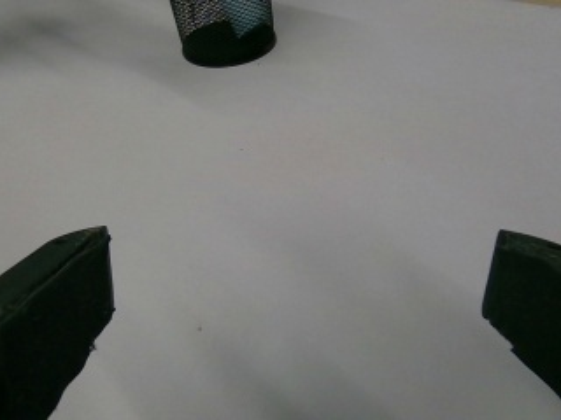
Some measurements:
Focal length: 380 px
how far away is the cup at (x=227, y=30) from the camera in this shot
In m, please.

around 0.29 metres

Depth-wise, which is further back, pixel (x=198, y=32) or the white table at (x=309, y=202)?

pixel (x=198, y=32)

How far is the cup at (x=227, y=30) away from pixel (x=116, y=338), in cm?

around 24 centimetres

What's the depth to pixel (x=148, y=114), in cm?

around 27 centimetres

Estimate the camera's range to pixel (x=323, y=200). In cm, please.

around 20 centimetres

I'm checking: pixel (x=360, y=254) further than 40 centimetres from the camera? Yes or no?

no

